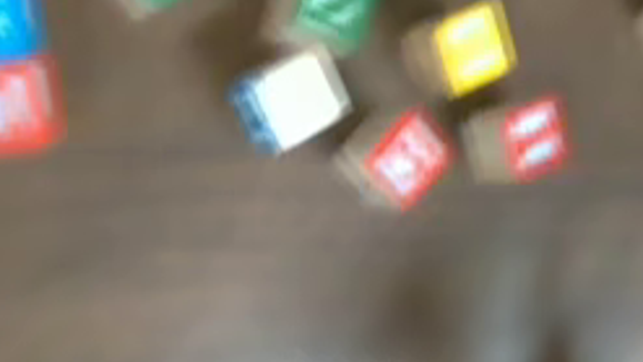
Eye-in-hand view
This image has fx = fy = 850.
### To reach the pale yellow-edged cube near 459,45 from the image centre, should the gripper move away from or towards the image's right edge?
towards

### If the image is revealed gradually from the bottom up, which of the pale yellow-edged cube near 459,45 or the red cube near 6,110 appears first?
the red cube

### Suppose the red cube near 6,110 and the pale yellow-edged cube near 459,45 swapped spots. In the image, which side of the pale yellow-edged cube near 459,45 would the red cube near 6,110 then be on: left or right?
right

